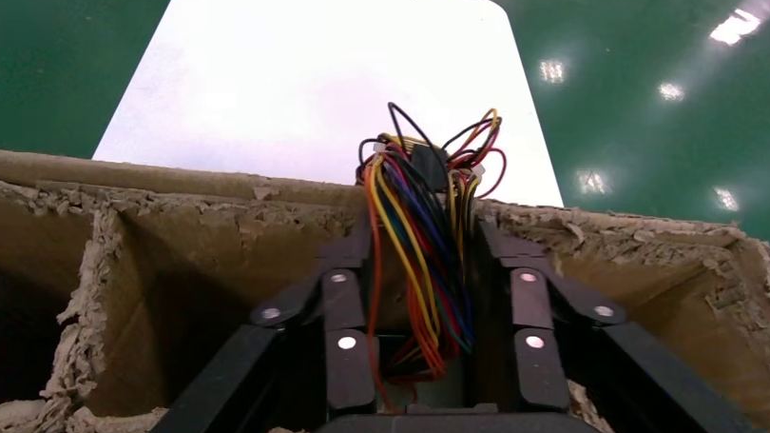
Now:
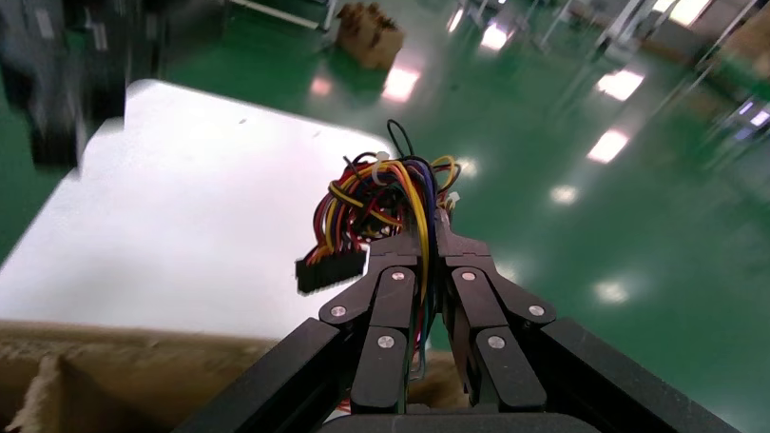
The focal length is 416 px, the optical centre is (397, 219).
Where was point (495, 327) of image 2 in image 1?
on the gripper
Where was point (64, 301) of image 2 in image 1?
hidden
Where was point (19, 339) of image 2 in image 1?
[63, 183]
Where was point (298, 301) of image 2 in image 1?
hidden
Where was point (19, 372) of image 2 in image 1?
[77, 236]
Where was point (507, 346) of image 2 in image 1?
on the gripper
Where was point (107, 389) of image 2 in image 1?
[202, 270]
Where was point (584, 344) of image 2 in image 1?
on the gripper
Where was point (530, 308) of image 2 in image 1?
on the gripper
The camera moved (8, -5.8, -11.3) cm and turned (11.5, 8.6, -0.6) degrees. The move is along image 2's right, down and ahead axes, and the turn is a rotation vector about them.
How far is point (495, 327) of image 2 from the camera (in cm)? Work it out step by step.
Same point in image 1: it moves with the camera, so can't triangulate
Depth by eye ≈ 9.4 cm
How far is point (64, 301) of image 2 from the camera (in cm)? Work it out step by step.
Same point in image 1: hidden, so can't triangulate
Depth by eye ≈ 50.3 cm
